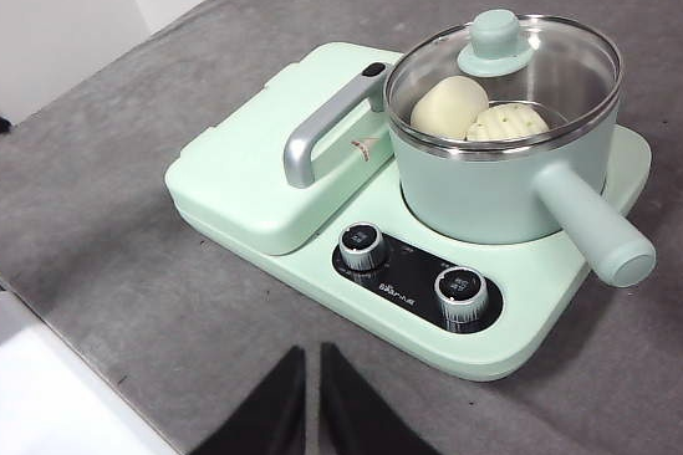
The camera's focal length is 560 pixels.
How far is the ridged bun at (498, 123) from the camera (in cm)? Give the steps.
Actual span ≈ 4.9 cm
Opposite edges: (469, 127), (540, 118)
Apparent span = √((540 − 469)² + (127 − 118)²) = 72 px
Depth = focal length × actual span ÷ apparent span = 560 × 4.9 ÷ 72 = 38.1 cm
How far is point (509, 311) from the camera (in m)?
0.366
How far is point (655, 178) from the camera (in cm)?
48.2
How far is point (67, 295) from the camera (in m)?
0.567
